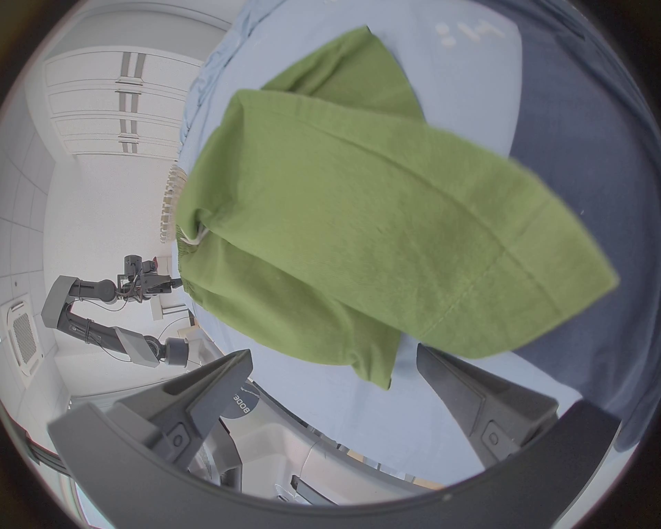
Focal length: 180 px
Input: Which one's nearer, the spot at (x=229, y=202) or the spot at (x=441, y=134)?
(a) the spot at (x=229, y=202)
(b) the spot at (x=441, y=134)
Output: (b) the spot at (x=441, y=134)
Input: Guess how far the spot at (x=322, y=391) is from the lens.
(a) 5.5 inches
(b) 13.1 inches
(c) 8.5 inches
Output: (a) 5.5 inches
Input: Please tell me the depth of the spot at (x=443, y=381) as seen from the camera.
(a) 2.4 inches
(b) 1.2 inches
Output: (a) 2.4 inches
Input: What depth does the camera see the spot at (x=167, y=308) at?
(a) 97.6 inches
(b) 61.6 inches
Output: (a) 97.6 inches
